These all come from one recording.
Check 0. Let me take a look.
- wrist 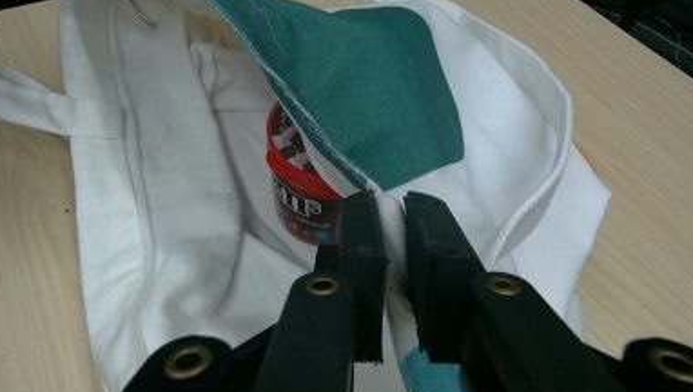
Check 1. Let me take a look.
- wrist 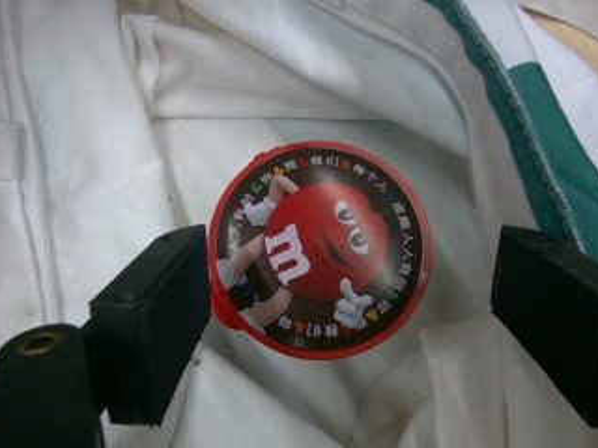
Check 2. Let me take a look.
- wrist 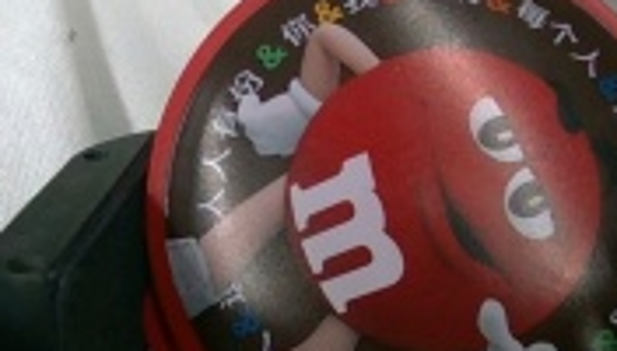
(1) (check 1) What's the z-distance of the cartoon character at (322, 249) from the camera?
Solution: 11cm.
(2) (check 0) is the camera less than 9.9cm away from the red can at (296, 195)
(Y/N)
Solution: N.
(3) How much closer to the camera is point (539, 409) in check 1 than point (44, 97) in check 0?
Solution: 10cm.
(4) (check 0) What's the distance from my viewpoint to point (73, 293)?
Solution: 22cm.
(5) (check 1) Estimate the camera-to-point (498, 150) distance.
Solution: 12cm.
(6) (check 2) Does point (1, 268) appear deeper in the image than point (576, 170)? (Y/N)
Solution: N.
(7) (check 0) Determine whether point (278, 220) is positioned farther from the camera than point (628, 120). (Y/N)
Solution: N.
